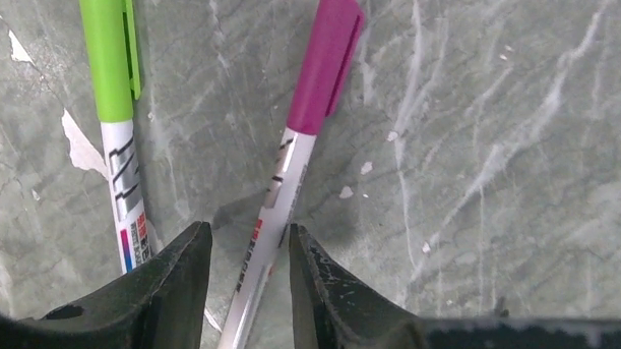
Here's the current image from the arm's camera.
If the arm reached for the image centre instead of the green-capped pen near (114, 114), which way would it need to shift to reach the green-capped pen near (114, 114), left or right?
left
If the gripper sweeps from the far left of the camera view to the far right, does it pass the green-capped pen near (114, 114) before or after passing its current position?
before
